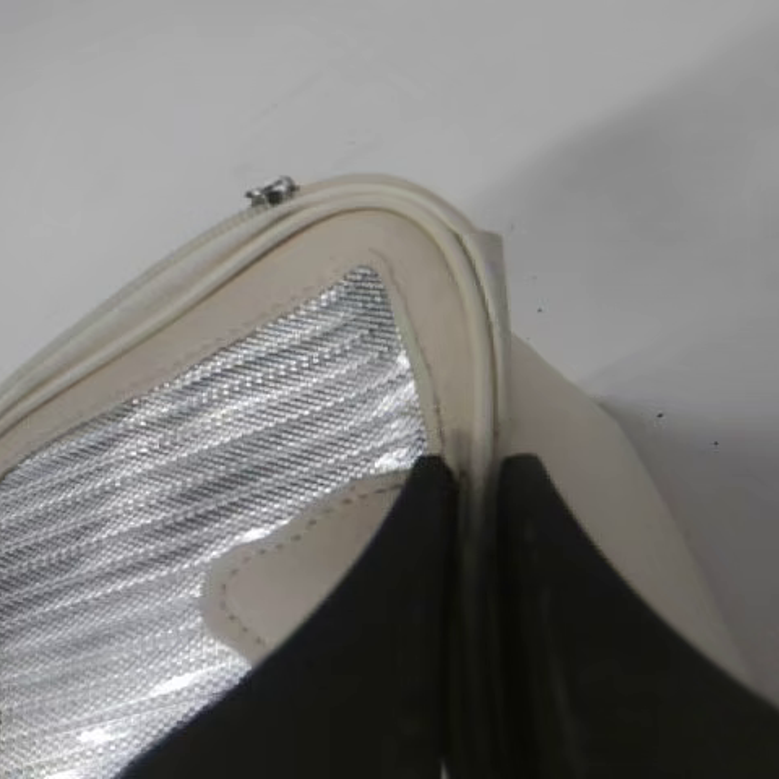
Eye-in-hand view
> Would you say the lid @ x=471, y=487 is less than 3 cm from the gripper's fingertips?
yep
